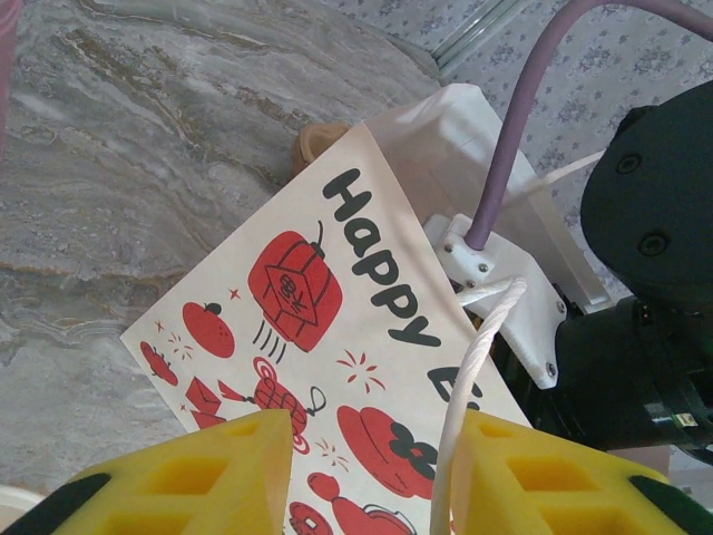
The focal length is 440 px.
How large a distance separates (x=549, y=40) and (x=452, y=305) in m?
0.094

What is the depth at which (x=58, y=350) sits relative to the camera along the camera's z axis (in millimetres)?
287

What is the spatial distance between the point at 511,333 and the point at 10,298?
1.006 feet

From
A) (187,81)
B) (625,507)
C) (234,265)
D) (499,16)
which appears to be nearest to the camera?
(625,507)

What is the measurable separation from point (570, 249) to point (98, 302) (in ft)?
1.027

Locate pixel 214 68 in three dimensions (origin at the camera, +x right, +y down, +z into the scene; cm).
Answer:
(-16.0, -21.6, 47.1)

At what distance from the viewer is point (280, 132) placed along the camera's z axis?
0.501 m

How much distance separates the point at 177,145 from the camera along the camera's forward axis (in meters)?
0.405

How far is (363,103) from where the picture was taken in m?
0.636

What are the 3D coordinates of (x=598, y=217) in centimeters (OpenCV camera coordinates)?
(6.2, -1.3, 11.3)

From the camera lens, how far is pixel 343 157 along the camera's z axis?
5.95 inches

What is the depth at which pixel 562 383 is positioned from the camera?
17.6 cm

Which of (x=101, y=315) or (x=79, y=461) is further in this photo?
(x=101, y=315)

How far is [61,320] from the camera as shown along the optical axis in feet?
0.964

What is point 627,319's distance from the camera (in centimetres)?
16.6

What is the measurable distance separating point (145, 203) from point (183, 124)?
100 mm

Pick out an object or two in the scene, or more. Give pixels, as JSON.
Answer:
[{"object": "rope handle", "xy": [474, 369]}]

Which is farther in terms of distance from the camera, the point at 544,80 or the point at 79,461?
the point at 544,80
